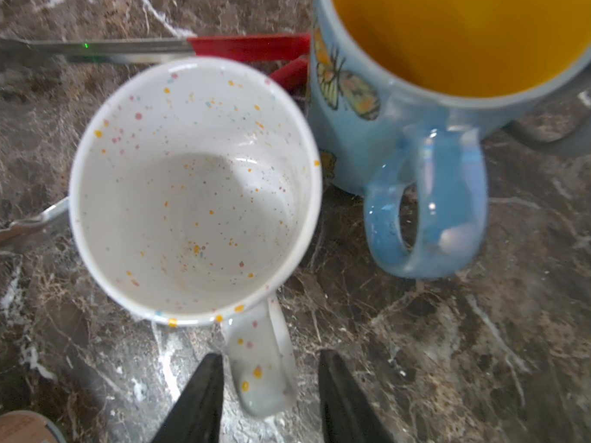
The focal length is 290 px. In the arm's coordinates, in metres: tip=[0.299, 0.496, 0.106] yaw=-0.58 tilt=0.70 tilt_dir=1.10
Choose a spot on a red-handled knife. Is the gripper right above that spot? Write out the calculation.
Red-handled knife: at (125, 48)
Where the gripper would land: (267, 366)
Error right in the picture ≈ -0.107 m
Error up in the picture ≈ 0.175 m
Picture right, in the arm's axes = (cos(yaw), sin(yaw)) = (cos(-0.58), sin(-0.58)) = (0.836, -0.548)
Picture up, in the arm's axes = (-sin(yaw), cos(yaw)) = (0.548, 0.836)
Move = error right × picture right + error up × picture up = -0.107 × (0.836, -0.548) + 0.175 × (0.548, 0.836) = (0.006, 0.205) m
Target = tip + move = (0.299, 0.496) + (0.006, 0.205) = (0.305, 0.701) m
Distance to move = √(0.006² + 0.205²) = 0.205 m
Lined up (within 0.02 m)? 0.205 ≥ 0.02, so no
